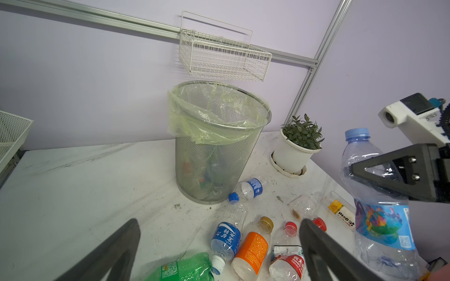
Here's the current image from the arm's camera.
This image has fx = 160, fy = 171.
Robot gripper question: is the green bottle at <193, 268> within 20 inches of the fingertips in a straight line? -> Yes
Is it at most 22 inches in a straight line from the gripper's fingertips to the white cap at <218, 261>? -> Yes
